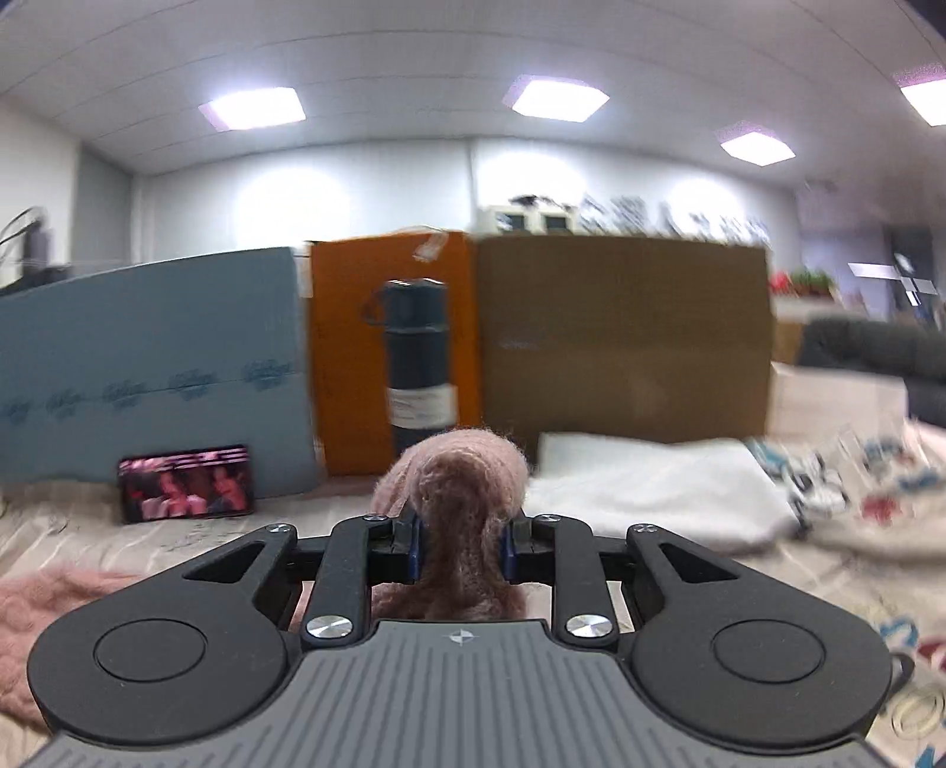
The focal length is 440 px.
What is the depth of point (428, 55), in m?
2.210
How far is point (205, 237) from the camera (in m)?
3.417
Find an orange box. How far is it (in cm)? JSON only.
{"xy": [349, 374], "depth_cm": 49.2}
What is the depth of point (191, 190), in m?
3.301
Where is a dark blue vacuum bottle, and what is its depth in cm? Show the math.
Location: (421, 396)
Endpoints: (387, 368), (448, 364)
Span in pixels = √((448 - 387)² + (368 - 364)²) = 61 px
Physical span ≈ 6.0 cm
Distance from the camera = focal length × physical span / span in pixels = 440 × 6.0 / 61 = 43.3 cm
